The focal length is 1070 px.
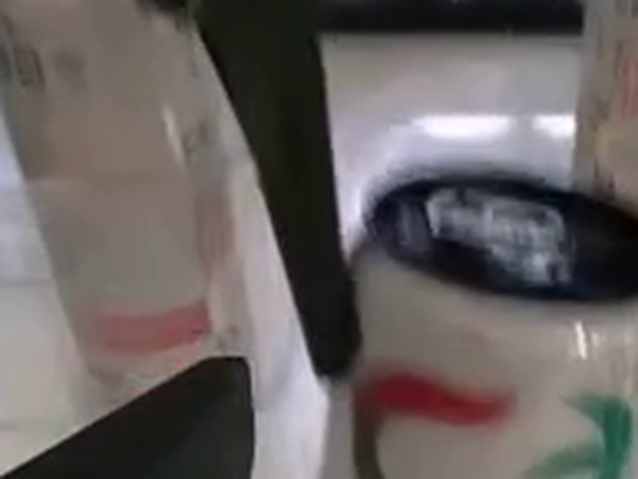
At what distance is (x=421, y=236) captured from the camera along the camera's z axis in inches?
6.48

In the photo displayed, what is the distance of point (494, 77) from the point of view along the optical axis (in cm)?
49.9

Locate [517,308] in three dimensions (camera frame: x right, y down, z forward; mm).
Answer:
(29, 10, 150)

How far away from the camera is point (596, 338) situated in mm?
150

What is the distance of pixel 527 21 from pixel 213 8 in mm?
386

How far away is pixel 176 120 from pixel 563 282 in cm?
14.5

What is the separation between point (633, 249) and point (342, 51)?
1.225ft

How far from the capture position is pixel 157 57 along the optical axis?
0.27 meters

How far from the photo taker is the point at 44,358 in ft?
1.13

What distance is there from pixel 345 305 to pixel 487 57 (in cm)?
36.2

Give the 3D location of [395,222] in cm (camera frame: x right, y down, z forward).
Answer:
(1.3, -0.3, 16.9)

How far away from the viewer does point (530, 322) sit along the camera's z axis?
0.15 meters

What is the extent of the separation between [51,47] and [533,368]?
156 millimetres

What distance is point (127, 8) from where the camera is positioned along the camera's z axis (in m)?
0.26

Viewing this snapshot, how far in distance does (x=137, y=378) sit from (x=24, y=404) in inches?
1.77

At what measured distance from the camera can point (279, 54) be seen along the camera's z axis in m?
0.16

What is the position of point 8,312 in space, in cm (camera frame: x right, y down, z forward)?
(-9.0, 2.1, 33.0)

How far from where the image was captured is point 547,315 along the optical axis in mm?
149
